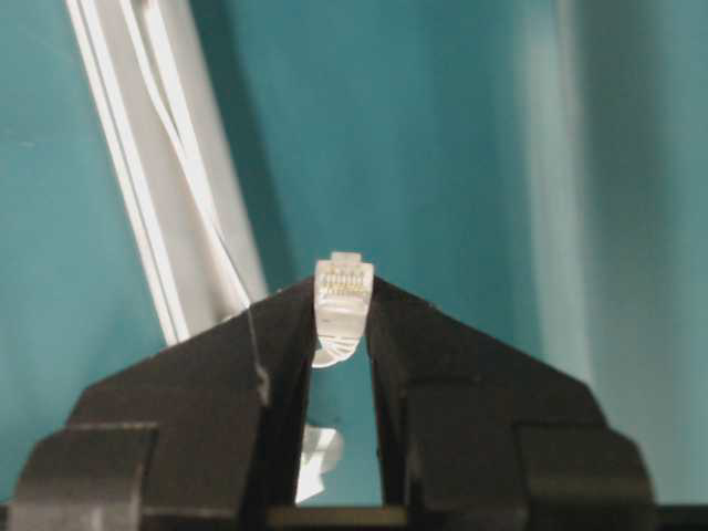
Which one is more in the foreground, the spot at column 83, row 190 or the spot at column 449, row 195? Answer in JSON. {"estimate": "spot at column 83, row 190"}
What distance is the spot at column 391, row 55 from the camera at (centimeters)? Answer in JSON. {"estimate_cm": 28.3}
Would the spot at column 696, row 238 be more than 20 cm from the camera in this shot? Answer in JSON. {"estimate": true}
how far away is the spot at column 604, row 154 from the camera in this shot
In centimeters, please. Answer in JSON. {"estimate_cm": 32.8}
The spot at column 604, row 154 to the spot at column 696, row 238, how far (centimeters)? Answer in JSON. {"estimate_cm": 7.0}
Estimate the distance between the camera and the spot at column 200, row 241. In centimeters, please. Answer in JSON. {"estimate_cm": 22.6}
